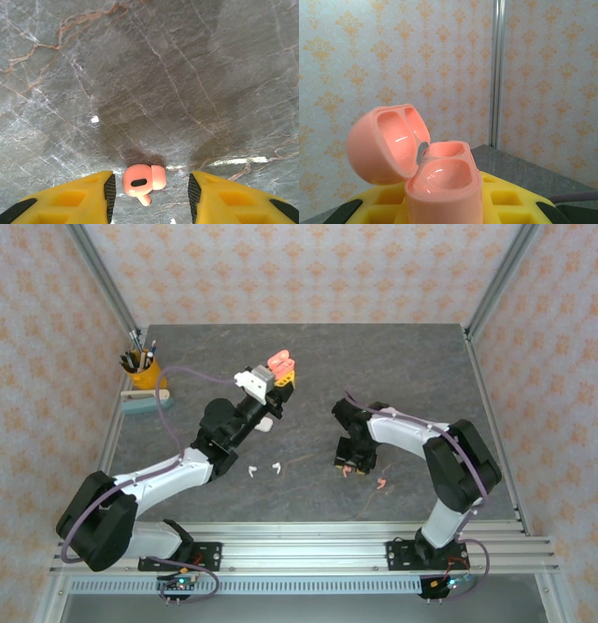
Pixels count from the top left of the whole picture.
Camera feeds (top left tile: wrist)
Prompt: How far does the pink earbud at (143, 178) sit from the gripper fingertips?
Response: roughly 0.8 centimeters

